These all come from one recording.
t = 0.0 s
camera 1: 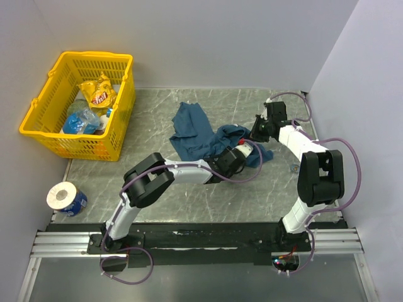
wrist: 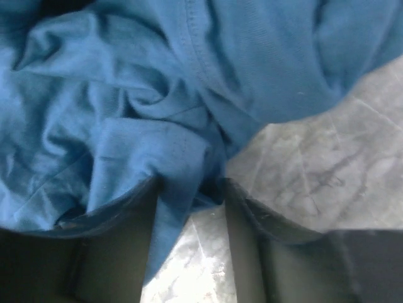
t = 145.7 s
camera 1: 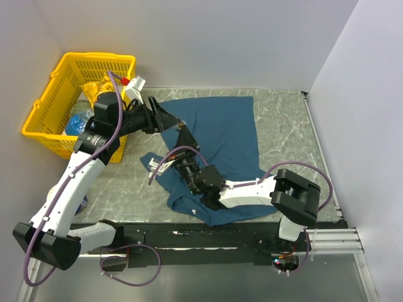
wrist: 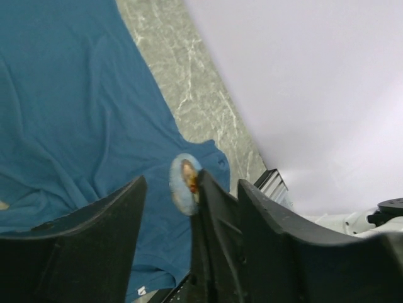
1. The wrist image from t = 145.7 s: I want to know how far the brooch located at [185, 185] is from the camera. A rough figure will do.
around 17 cm
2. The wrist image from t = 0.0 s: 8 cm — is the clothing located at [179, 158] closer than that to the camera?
nope
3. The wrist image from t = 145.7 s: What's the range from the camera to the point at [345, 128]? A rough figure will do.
around 70 cm
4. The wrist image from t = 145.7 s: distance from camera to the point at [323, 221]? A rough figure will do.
around 50 cm
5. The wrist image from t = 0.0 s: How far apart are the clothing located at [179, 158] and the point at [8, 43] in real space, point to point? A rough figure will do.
around 11 cm
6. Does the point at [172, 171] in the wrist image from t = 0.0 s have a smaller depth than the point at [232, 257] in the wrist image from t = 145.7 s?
yep
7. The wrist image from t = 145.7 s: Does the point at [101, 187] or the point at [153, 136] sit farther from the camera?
the point at [153, 136]
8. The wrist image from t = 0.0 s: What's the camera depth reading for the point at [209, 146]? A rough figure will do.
around 13 cm
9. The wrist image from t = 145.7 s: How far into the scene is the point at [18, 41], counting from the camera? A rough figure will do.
around 42 cm
